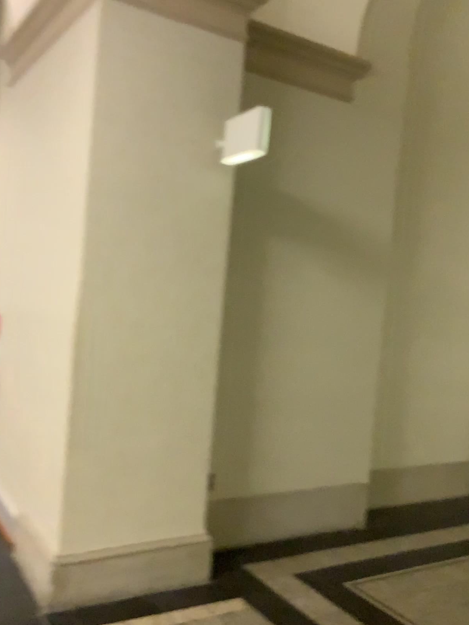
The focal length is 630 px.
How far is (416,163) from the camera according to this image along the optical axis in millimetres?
4829

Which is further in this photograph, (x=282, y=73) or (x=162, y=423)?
(x=282, y=73)

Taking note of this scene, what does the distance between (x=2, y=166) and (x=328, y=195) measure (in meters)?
2.24

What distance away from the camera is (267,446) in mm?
3889

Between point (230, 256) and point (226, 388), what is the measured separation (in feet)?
2.53

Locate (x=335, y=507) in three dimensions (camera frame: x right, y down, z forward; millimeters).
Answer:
(675, 1314, 4187)

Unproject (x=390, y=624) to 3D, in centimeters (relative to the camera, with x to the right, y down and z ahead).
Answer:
(74, 148, 293)

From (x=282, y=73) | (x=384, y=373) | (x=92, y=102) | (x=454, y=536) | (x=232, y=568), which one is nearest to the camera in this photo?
(x=92, y=102)

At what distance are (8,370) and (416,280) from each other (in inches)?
119

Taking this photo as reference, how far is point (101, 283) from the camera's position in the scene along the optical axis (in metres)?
2.94

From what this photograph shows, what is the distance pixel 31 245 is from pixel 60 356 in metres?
0.90

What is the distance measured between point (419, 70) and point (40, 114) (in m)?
2.92

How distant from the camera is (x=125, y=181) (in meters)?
2.96

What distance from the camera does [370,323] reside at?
429cm

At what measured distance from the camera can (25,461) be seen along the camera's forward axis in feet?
11.4

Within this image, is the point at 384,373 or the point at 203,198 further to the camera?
the point at 384,373

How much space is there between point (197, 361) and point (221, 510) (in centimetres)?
107

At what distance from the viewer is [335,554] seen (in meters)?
3.71

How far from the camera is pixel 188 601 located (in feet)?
9.89

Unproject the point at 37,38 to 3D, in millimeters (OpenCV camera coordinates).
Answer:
(-1215, -1691, 3955)

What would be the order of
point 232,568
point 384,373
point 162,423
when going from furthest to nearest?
point 384,373, point 232,568, point 162,423

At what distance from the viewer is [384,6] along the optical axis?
416cm

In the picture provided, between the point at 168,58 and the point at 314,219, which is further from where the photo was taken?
the point at 314,219
